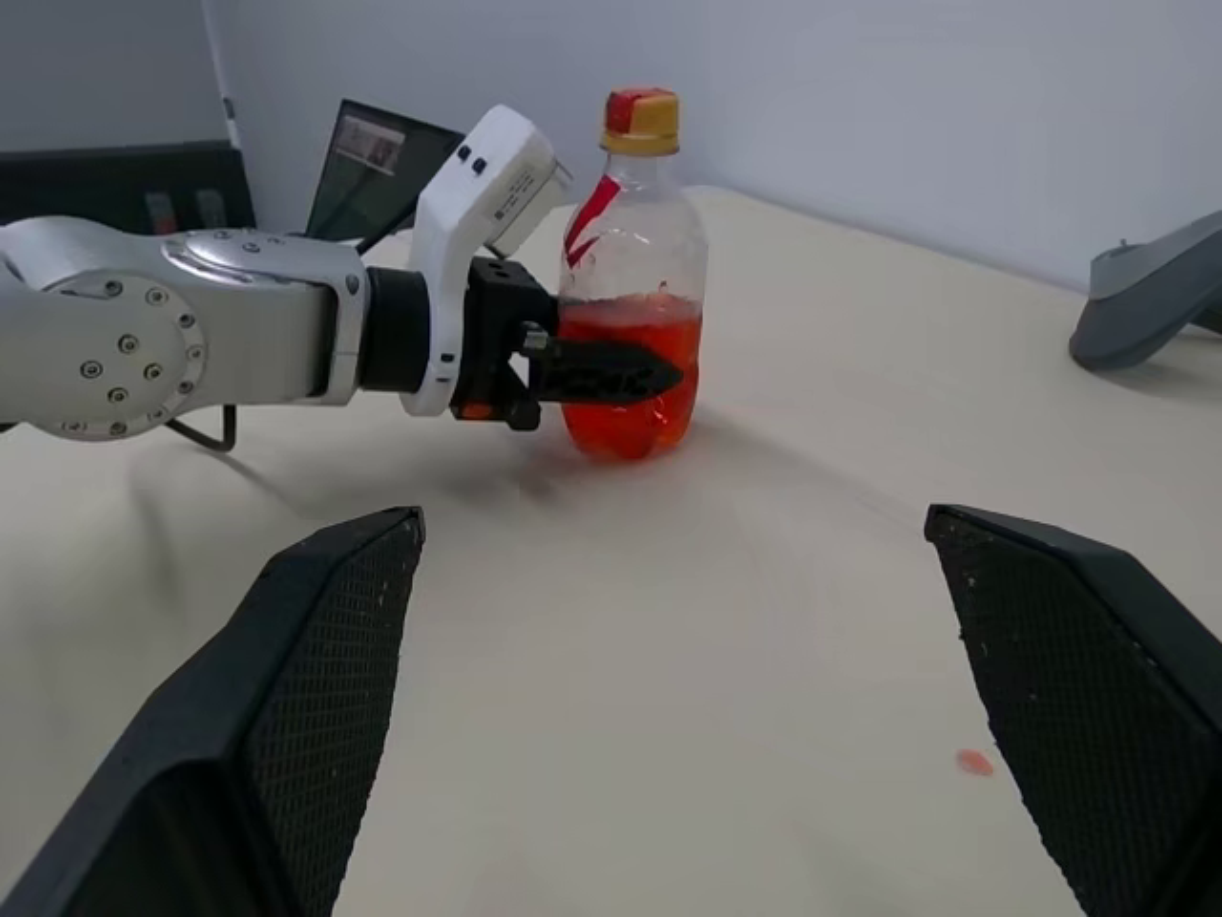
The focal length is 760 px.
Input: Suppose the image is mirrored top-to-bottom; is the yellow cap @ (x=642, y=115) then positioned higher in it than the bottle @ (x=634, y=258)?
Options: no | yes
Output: no
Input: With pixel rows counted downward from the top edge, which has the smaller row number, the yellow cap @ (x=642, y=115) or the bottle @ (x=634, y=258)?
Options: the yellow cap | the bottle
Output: the yellow cap
